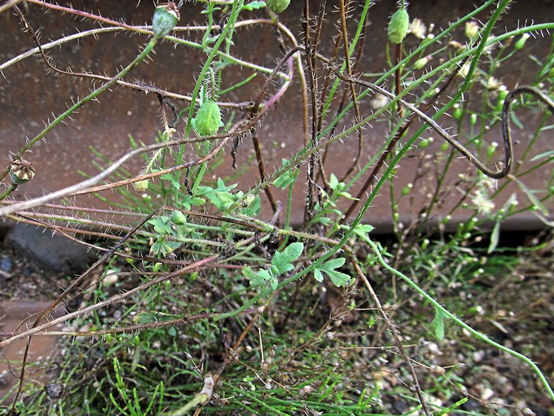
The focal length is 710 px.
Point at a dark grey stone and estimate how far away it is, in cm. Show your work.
Position in the image: (49, 249)
Endpoints: (7, 234), (89, 263)
Size in pixels = √((89 − 7)² + (263 − 234)²) = 87 px
Physical size ≈ 4.8 cm
Depth = focal length × physical size / size in pixels = 710 × 4.8 / 87 = 39.2 cm
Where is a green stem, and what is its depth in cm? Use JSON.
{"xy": [78, 106], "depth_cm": 23.7}
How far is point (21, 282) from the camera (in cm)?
38.5
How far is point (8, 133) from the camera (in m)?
0.444
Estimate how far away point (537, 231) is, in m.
0.444
